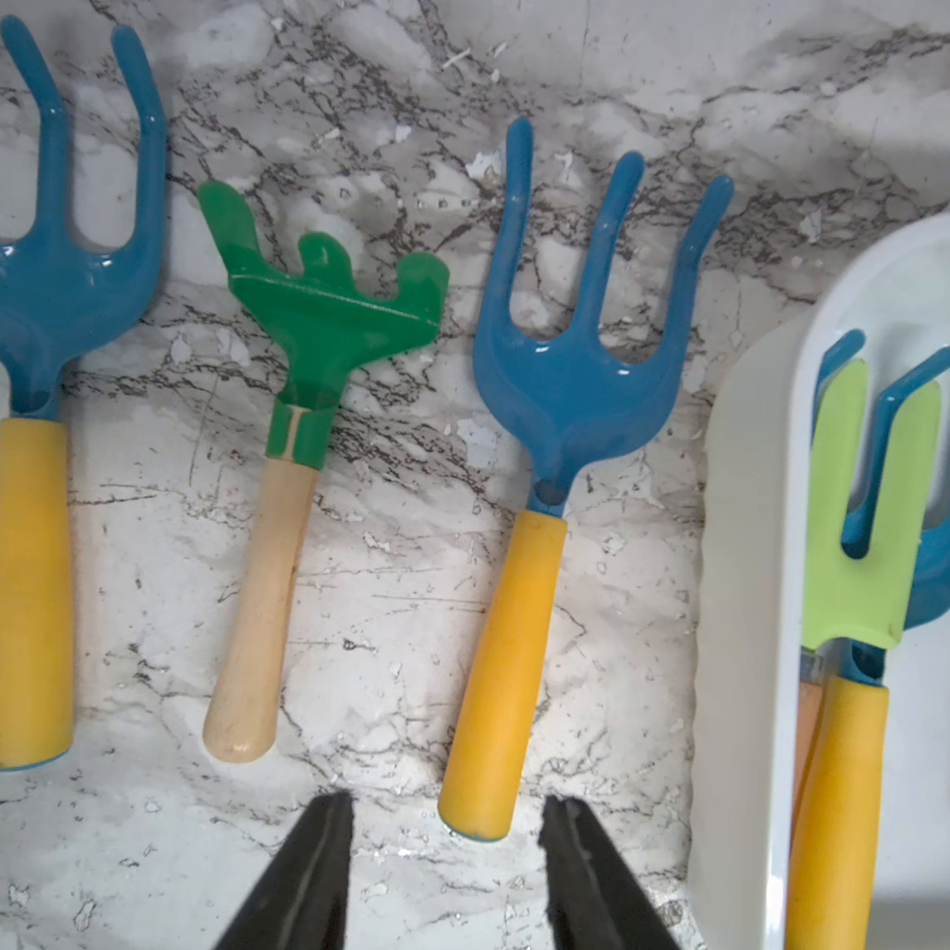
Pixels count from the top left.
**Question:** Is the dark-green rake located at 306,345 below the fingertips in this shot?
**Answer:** No.

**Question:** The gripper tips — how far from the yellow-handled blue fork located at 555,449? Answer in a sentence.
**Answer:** Distance from the claw tips to the yellow-handled blue fork located at 555,449 is estimated at 12.1 cm.

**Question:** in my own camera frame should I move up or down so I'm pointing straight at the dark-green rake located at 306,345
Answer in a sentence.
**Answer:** In the camera picture, the vertical way to aim at the dark-green rake located at 306,345 is up.

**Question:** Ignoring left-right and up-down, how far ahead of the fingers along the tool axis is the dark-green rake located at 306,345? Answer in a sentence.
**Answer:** Counting only the direction the gripper points, the dark-green rake located at 306,345 is ahead of the jaw tips by 12.6 cm.

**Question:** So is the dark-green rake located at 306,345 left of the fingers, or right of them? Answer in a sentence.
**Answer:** Relative to the end effector, the dark-green rake located at 306,345 falls on the left.

